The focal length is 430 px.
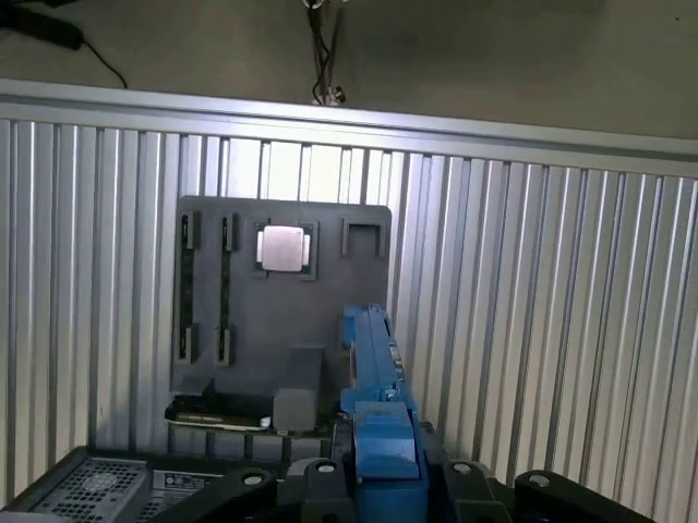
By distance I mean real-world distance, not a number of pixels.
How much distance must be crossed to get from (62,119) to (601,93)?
1.43 meters

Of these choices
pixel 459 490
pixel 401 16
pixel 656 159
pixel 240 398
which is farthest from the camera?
pixel 401 16

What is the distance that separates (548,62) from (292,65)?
2.514 feet

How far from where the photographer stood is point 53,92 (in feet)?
1.32

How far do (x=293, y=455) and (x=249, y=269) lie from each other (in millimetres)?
200

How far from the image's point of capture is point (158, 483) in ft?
1.37

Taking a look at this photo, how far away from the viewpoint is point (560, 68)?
128.6 cm

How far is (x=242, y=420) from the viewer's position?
356mm

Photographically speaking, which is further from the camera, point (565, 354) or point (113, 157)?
point (565, 354)

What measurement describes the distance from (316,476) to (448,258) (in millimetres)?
357

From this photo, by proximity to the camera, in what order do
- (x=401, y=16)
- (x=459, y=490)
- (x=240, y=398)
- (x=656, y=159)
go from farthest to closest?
(x=401, y=16) → (x=656, y=159) → (x=240, y=398) → (x=459, y=490)

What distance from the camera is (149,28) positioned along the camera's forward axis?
3.993 feet

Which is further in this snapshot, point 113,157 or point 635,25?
point 635,25

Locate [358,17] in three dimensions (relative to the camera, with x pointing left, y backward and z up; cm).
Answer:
(-2.9, -124.7, 72.9)

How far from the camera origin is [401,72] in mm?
1259

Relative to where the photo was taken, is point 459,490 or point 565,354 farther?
point 565,354

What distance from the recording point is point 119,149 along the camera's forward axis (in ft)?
1.35

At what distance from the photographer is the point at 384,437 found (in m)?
0.11

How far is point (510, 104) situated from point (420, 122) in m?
1.02

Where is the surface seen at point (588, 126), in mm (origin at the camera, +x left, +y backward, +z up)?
(-734, -1299, 427)

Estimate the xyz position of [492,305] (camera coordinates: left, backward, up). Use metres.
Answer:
(-0.147, -0.438, -0.040)

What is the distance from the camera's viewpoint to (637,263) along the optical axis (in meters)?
0.44

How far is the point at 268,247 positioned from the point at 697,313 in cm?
44.6
